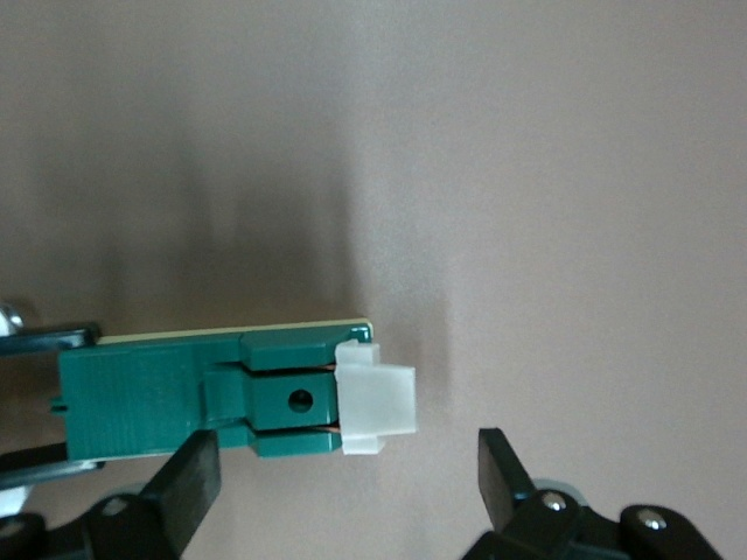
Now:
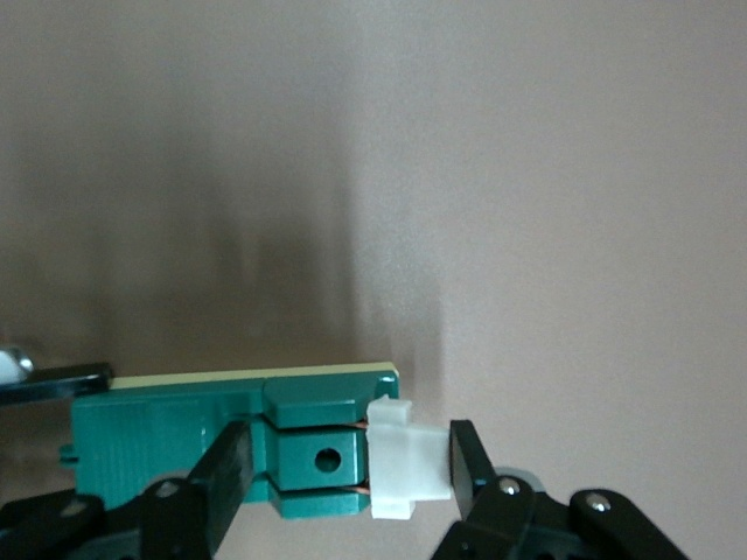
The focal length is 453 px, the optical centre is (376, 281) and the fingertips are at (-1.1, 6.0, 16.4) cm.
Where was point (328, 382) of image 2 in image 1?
[303, 332]
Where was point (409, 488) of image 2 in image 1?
[376, 424]
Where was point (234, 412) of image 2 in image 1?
[213, 361]
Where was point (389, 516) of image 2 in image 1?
[359, 451]
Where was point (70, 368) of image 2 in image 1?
[60, 325]
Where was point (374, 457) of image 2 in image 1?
[342, 395]
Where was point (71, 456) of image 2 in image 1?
[60, 405]
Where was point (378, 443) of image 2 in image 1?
[346, 382]
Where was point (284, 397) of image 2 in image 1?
[258, 343]
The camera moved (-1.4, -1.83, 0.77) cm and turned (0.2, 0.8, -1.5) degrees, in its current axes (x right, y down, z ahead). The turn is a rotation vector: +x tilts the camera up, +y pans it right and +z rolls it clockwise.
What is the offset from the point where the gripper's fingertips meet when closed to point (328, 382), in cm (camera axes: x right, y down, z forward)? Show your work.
Match in image 1: (303, 332)
Lens distortion: small
With the camera's turn undone = (303, 332) rotated by (-0.2, -0.8, 1.5) degrees = (295, 332)
Parallax in y = 332 − 382 = -50 px
Pixels from centre = 332 − 281 = 51 px
Depth = (focal length × move down − pixels from centre × move ahead) / parallax = (453 × (-1.83) − 51 × 0.77) / (-50) = (-828.99 − 39.27) / (-50) = -868.26 / (-50) = 17.4 cm
Right of the camera = (x − centre x) × depth / focal length = (328 − 376) × 17.4 / 453 = -1.8 cm
Down from the camera = (y − centre y) × depth / focal length = (382 − 281) × 17.4 / 453 = 3.9 cm
Offset = (right, down, depth) − fingertips = (-1.8, 3.9, 17.4) − (-1.1, 6.0, 16.4) = (-0.7, -2.1, 1.0) cm
Between the fingers? no
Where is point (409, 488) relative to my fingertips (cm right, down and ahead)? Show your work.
Match in image 1: (376, 424)
Lens distortion: small
With the camera's turn undone = (376, 424) rotated by (-0.2, -0.8, 1.5) degrees = (366, 426)
Parallax in y = 426 − 488 = -62 px
Pixels from centre = 426 − 281 = 145 px
Depth = (focal length × move down − pixels from centre × move ahead) / parallax = (453 × (-1.83) − 145 × 0.77) / (-62) = (-828.99 − 111.65) / (-62) = -940.64 / (-62) = 15.2 cm
Right of the camera = (x − centre x) × depth / focal length = (409 − 376) × 15.2 / 453 = 1.1 cm
Down from the camera = (y − centre y) × depth / focal length = (488 − 281) × 15.2 / 453 = 6.9 cm
Offset = (right, down, depth) − fingertips = (1.1, 6.9, 15.2) − (-1.1, 6.0, 16.4) = (2.2, 0.9, -1.2) cm
Between the fingers? maybe
